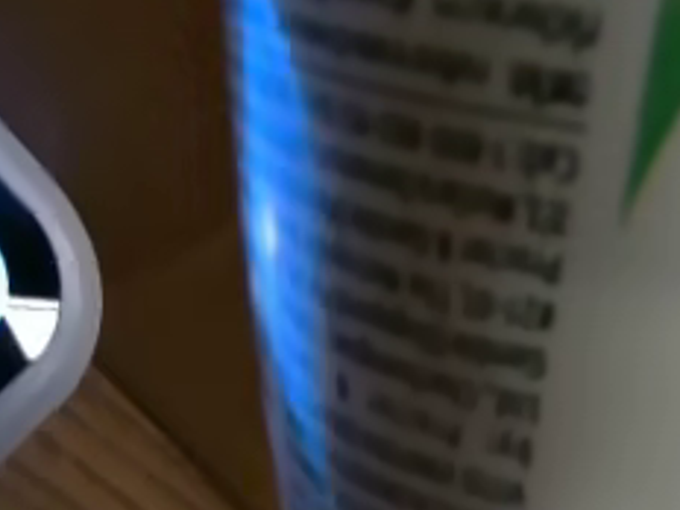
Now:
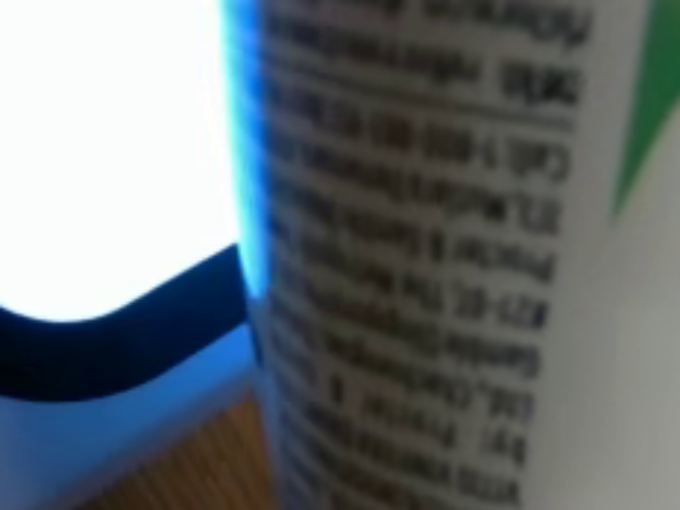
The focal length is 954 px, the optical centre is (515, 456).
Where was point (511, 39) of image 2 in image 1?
moved
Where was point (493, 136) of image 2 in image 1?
moved
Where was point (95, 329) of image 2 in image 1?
out of view
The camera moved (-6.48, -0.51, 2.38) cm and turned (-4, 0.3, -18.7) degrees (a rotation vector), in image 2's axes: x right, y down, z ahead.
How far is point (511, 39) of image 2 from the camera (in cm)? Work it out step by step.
In image 1: it moved, so can't triangulate
Depth by eye: about 4.2 cm
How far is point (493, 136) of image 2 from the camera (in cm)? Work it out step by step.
In image 1: it moved, so can't triangulate
Depth by eye: about 4.4 cm
